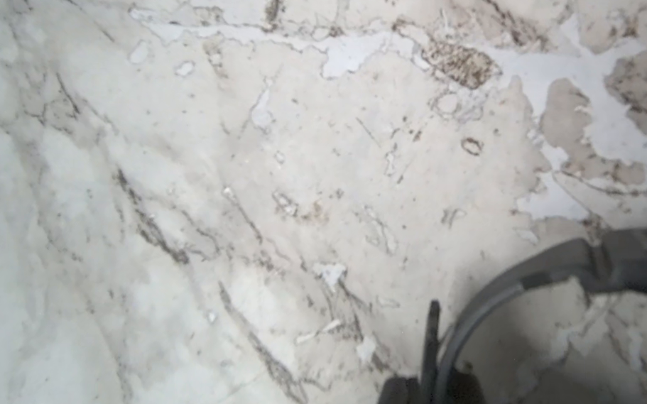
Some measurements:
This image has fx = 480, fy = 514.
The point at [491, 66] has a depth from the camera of 10.8 centimetres.
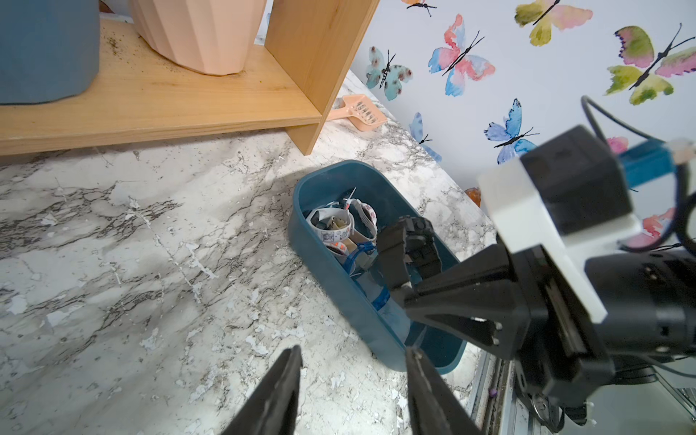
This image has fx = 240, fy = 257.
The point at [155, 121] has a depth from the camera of 20.7 centimetres.
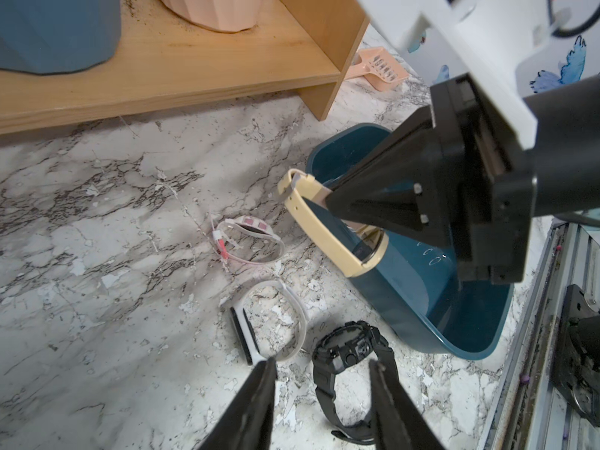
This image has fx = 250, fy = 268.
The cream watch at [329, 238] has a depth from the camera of 15.1 centimetres.
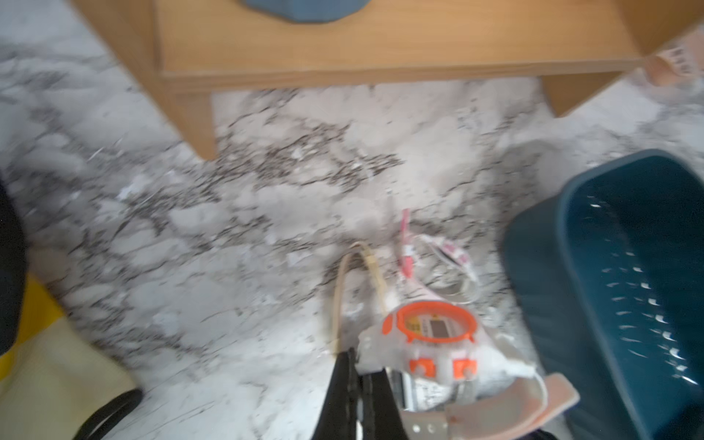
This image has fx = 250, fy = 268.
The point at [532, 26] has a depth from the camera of 17.8 centimetres.
